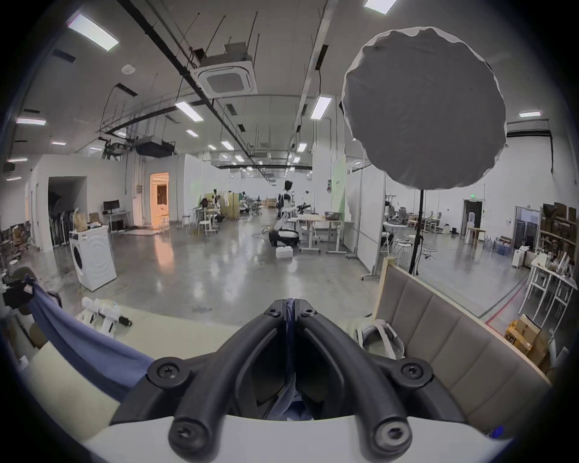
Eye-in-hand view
Operator: For this image, determine the depth of the spot at (142, 244).
(A) 3.63 meters
(B) 1.78 meters
(C) 2.54 meters
(D) 1.24 meters
Robot: (A)
Operator: For this image, determine the depth of the spot at (264, 256).
(A) 3.44 meters
(B) 7.45 meters
Robot: (A)
Operator: For this image, determine the depth of the spot at (397, 178).
(A) 1.36 meters
(B) 0.75 meters
Robot: (B)
Operator: For this image, determine the depth of the spot at (280, 92).
(A) 7.50 meters
(B) 4.67 meters
Robot: (B)
Operator: For this image, determine the depth of the spot at (250, 251).
(A) 1.50 meters
(B) 3.69 meters
(C) 0.96 meters
(D) 2.35 meters
Robot: (B)
Operator: For this image, determine the depth of the spot at (169, 195).
(A) 3.70 meters
(B) 5.76 meters
(C) 2.38 meters
Robot: (B)
Operator: From where this photo was taken, how far away is the spot at (276, 133)?
(A) 6.71 meters
(B) 10.69 meters
(C) 2.64 meters
(D) 4.21 meters
Robot: (A)
